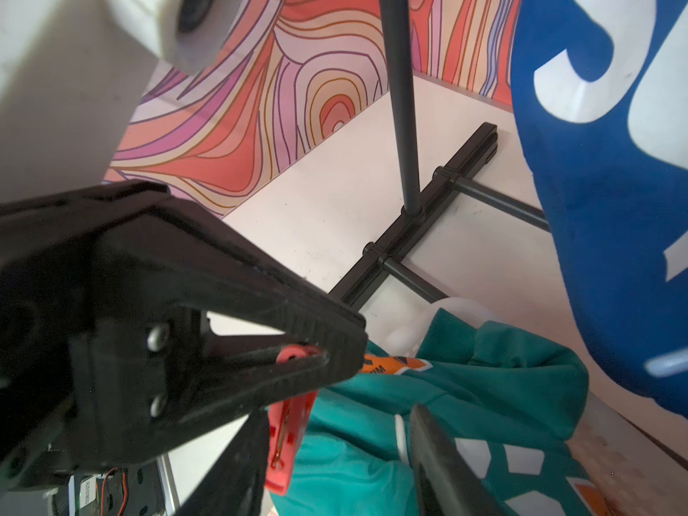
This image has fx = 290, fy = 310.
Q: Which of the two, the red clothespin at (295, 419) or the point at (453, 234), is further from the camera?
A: The point at (453, 234).
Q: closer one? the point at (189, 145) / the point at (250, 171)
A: The point at (189, 145).
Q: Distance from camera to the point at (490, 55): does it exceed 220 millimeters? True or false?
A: True.
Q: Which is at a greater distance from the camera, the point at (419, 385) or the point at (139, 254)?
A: The point at (419, 385).
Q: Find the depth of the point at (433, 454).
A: 71 millimeters.
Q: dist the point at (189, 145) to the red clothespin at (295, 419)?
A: 545 millimeters.
